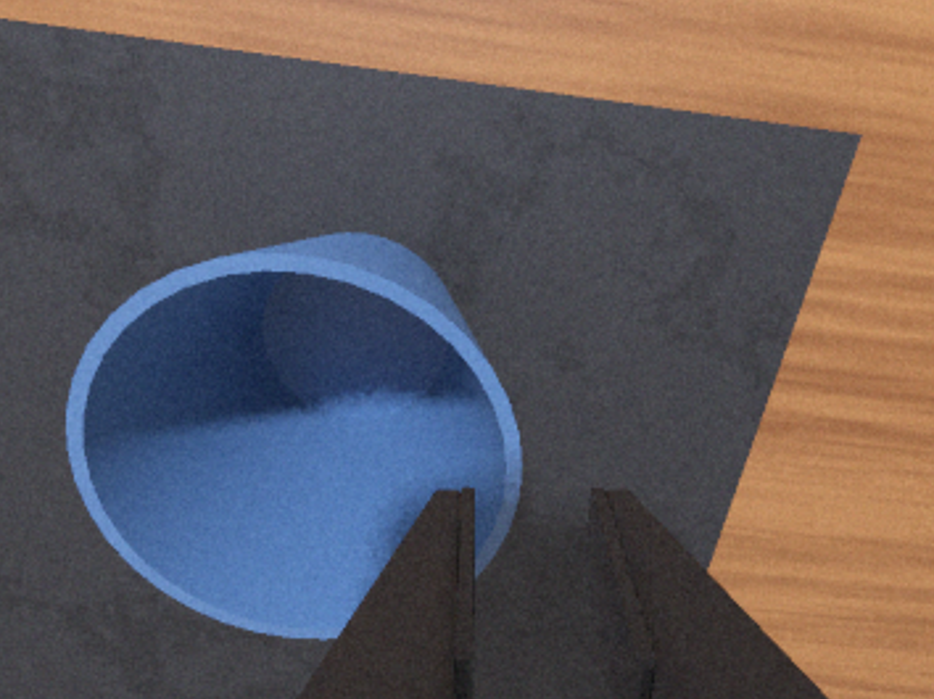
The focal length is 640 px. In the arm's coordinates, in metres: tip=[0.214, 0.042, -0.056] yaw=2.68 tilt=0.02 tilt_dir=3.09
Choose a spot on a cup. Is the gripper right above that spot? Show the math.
Cup: pixel (288, 428)
Where the gripper would land: (518, 448)
Gap right in the picture ≈ -0.061 m
Gap up in the picture ≈ -0.028 m, after correcting for the viewing angle (in raw pixels, the point is above the landing spot)
Picture right, in the arm's axes = (cos(yaw), sin(yaw)) = (cos(2.68), sin(2.68)) = (-0.895, 0.445)
Picture up, in the arm's axes = (-sin(yaw), cos(yaw)) = (-0.445, -0.895)
Move = gap right × picture right + gap up × picture up = -0.061 × (-0.895, 0.445) + (-0.028) × (-0.445, -0.895) = (0.067, -0.002) m
Goal = tip + move = (0.214, 0.042) + (0.067, -0.002) = (0.281, 0.040) m
Length of the move = √(0.067² + (-0.002)²) = 0.067 m
Lined up (within 0.02 m)? 0.067 ≥ 0.02, so no
